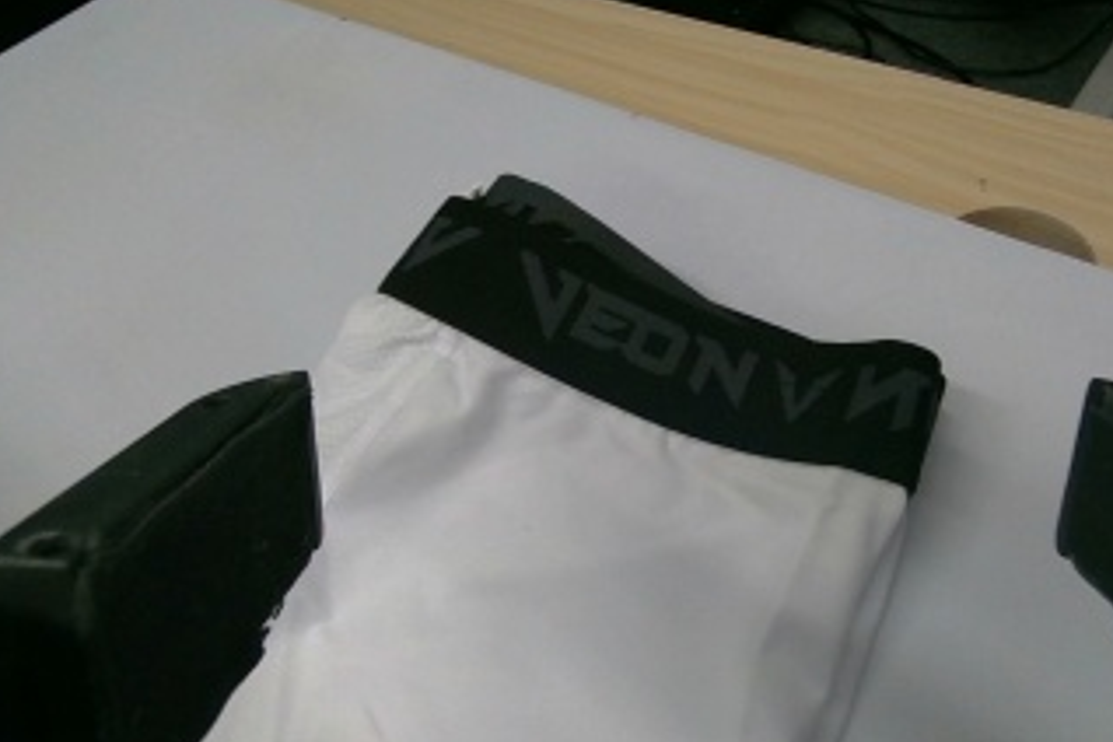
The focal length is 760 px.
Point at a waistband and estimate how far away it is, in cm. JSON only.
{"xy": [516, 267], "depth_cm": 20.8}
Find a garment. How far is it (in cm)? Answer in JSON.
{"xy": [621, 467], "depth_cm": 19.5}
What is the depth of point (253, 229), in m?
0.307
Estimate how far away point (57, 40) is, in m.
0.464
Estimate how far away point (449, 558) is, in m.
0.199
